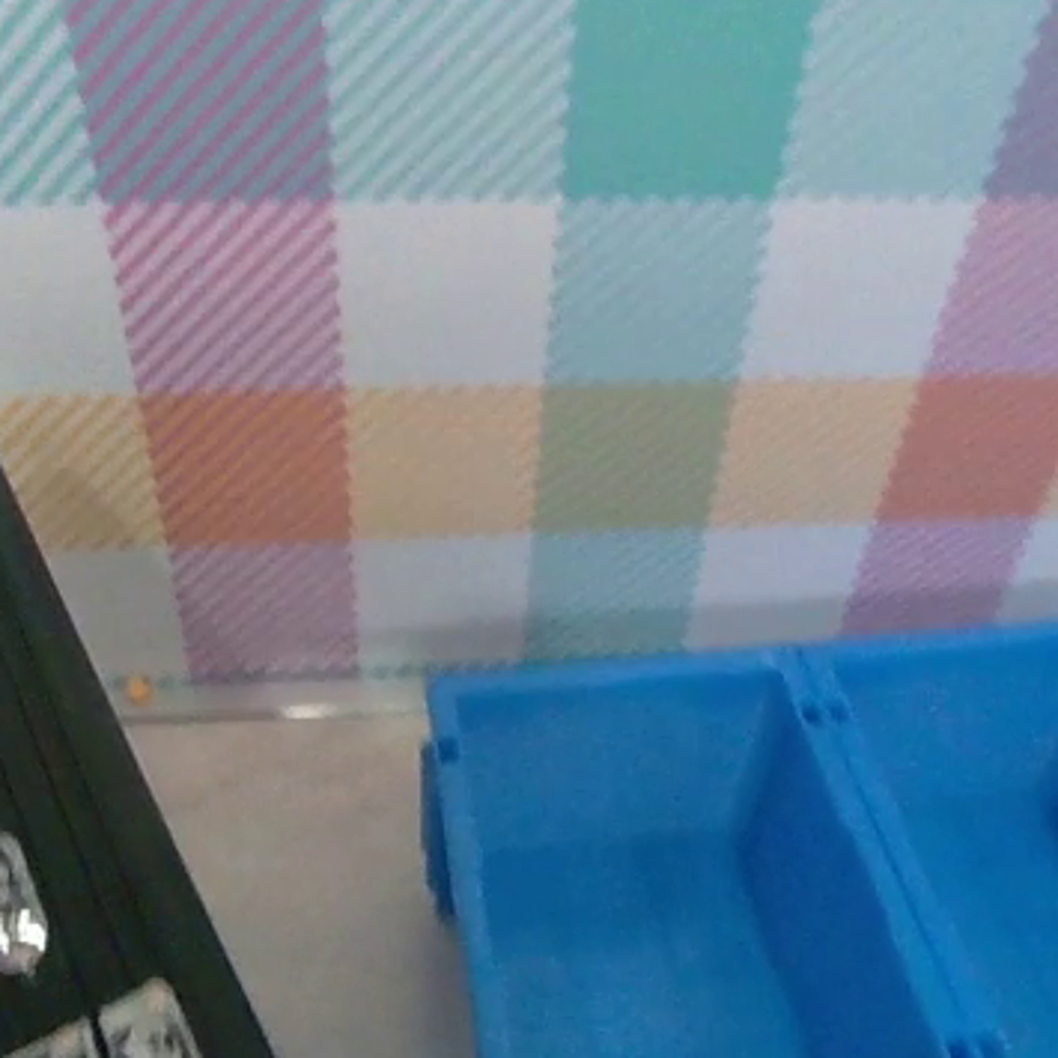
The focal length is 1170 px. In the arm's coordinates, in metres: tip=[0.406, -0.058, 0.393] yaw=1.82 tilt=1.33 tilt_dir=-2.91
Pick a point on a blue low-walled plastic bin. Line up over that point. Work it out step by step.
Blue low-walled plastic bin: pixel (791, 904)
Spot straight below the gripper: below the image
Gap right in the image ~ 0.136 m
Gap up in the image ~ 0.218 m
Image right, in the arm's axes = (cos(yaw), sin(yaw)) = (cos(1.82), sin(1.82)) = (-0.247, 0.969)
Image up, in the arm's axes = (-sin(yaw), cos(yaw)) = (-0.969, -0.247)
Move = gap right * image right + gap up * image up = 0.136 * (-0.247, 0.969) + 0.218 * (-0.969, -0.247) = (-0.245, 0.078) m
New position = tip + move = (0.406, -0.058) + (-0.245, 0.078) = (0.161, 0.020) m
Distance to move = sqrt((-0.245)**2 + 0.078**2) = 0.257 m
Lined up before moving (within 0.02 m)? 0.257 >= 0.02, so no
